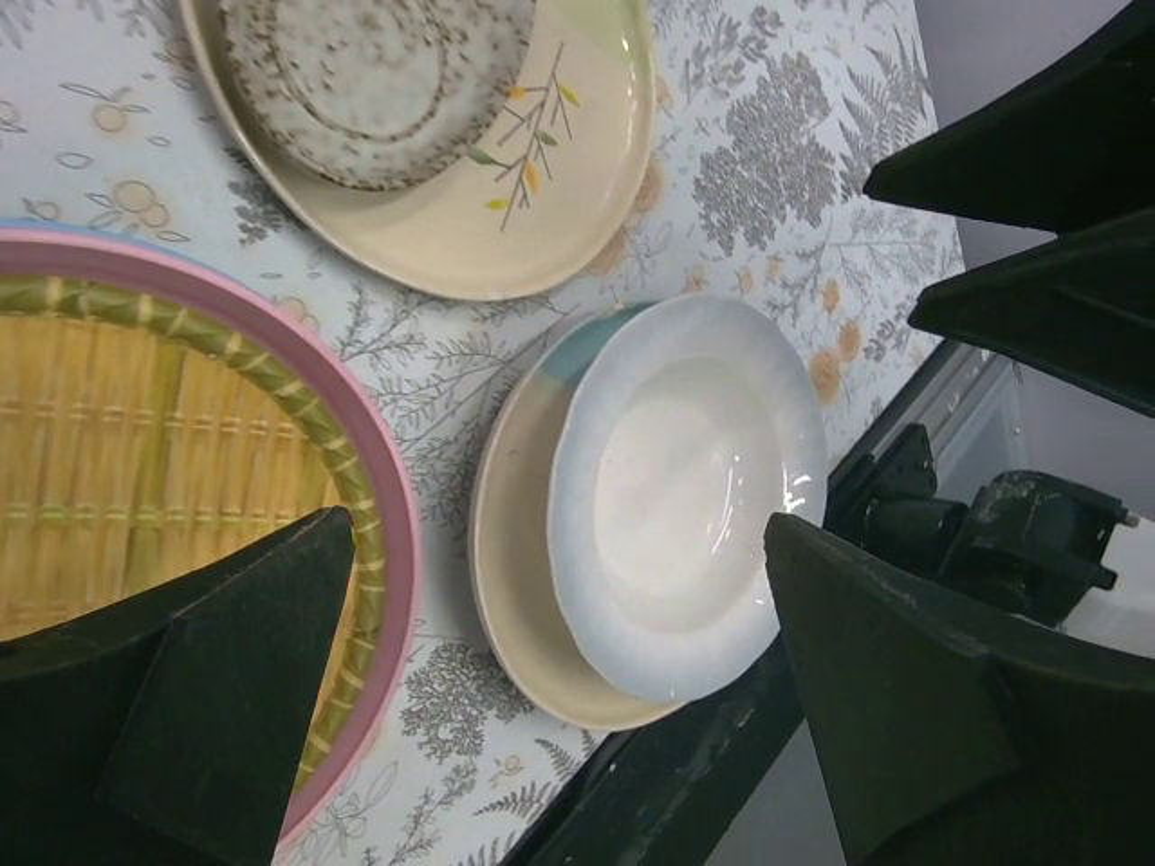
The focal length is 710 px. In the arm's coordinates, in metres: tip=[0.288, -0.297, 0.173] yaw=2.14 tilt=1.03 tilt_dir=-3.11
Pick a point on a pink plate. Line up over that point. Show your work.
Pink plate: pixel (62, 251)
Where the gripper would land: (356, 482)
Gap right in the picture ≈ -0.077 m
Gap up in the picture ≈ 0.062 m
Picture right, in the arm's axes = (cos(yaw), sin(yaw)) = (cos(2.14), sin(2.14)) = (-0.539, 0.842)
Picture up, in the arm's axes = (-sin(yaw), cos(yaw)) = (-0.842, -0.539)
Move = gap right × picture right + gap up × picture up = -0.077 × (-0.539, 0.842) + 0.062 × (-0.842, -0.539) = (-0.011, -0.098) m
Target = tip + move = (0.288, -0.297) + (-0.011, -0.098) = (0.277, -0.395) m
Distance to move = √((-0.011)² + (-0.098)²) = 0.099 m
Already lined up (within 0.02 m)? 0.099 ≥ 0.02, so no
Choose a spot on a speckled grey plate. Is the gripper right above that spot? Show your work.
Speckled grey plate: pixel (374, 91)
Where the gripper would land: (356, 482)
Gap right in the picture ≈ 0.022 m
Gap up in the picture ≈ 0.139 m
Picture right, in the arm's axes = (cos(yaw), sin(yaw)) = (cos(2.14), sin(2.14)) = (-0.539, 0.842)
Picture up, in the arm's axes = (-sin(yaw), cos(yaw)) = (-0.842, -0.539)
Move = gap right × picture right + gap up × picture up = 0.022 × (-0.539, 0.842) + 0.139 × (-0.842, -0.539) = (-0.129, -0.056) m
Target = tip + move = (0.288, -0.297) + (-0.129, -0.056) = (0.159, -0.353) m
Distance to move = √((-0.129)² + (-0.056)²) = 0.141 m
Lined up (within 0.02 m)? 0.141 ≥ 0.02, so no
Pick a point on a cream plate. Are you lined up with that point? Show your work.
Cream plate: pixel (518, 215)
Where the gripper would land: (356, 482)
Gap right in the picture ≈ 0.093 m
Gap up in the picture ≈ 0.107 m
Picture right, in the arm's axes = (cos(yaw), sin(yaw)) = (cos(2.14), sin(2.14)) = (-0.539, 0.842)
Picture up, in the arm's axes = (-sin(yaw), cos(yaw)) = (-0.842, -0.539)
Move = gap right × picture right + gap up × picture up = 0.093 × (-0.539, 0.842) + 0.107 × (-0.842, -0.539) = (-0.140, 0.021) m
Target = tip + move = (0.288, -0.297) + (-0.140, 0.021) = (0.148, -0.276) m
Distance to move = √((-0.140)² + 0.021²) = 0.142 m
Lined up (within 0.02 m)? 0.142 ≥ 0.02, so no
